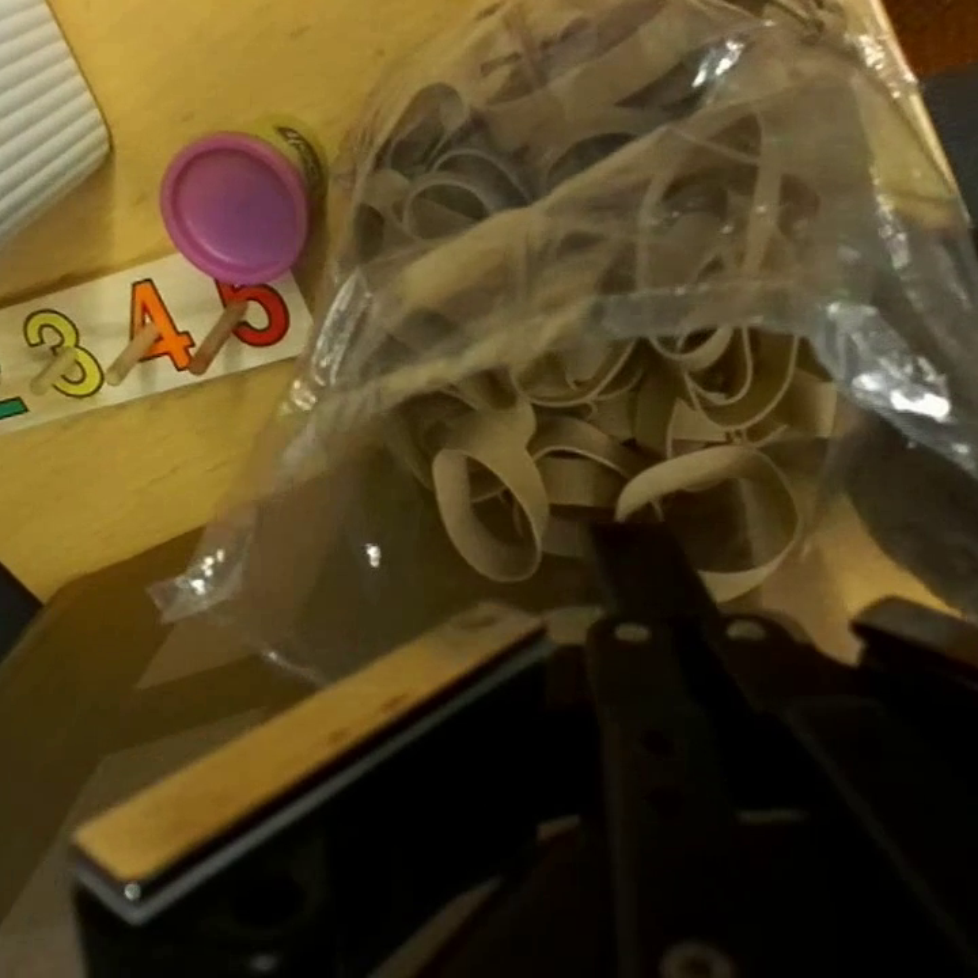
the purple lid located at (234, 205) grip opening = 5.2 cm
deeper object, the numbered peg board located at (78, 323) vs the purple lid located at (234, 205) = the numbered peg board
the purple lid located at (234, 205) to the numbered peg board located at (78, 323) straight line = 12.1 cm
